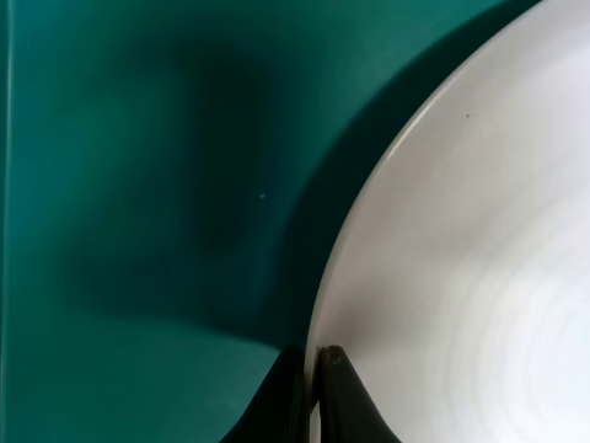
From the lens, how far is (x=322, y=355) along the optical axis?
0.288 ft

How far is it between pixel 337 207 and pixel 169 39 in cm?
5.2

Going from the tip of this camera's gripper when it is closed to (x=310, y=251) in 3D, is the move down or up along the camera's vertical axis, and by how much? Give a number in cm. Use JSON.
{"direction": "up", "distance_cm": 2.7}

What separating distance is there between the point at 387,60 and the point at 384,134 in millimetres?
16

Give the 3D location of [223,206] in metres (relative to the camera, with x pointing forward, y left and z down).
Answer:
(0.095, 0.017, -0.004)

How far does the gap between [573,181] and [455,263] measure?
32 mm

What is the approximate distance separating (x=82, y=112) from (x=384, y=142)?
2.63 inches

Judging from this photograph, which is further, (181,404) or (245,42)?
(181,404)

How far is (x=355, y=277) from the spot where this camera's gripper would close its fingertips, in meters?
0.024

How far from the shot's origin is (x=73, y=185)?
0.093 metres

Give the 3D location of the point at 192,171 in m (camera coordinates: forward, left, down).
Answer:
(0.093, 0.023, -0.011)

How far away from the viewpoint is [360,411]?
2.46 inches

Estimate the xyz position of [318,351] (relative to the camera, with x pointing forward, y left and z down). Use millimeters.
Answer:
(95, -6, 31)

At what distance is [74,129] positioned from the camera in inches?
3.54

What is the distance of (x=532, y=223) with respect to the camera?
0.090 meters

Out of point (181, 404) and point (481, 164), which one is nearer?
point (481, 164)

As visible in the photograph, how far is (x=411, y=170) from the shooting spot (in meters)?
0.086

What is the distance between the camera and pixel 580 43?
0.078 m

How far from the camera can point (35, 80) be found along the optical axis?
8.7 centimetres

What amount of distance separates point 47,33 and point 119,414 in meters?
0.094

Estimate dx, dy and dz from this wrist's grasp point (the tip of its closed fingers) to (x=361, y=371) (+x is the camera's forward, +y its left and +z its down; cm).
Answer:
(0.5, -1.3, 0.3)

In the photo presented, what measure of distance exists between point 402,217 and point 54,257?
0.082m

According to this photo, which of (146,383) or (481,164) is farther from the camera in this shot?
(146,383)

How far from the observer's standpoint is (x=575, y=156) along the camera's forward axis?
0.085 meters

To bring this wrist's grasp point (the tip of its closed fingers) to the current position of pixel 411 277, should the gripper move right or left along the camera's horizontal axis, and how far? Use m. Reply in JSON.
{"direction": "right", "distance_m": 0.024}
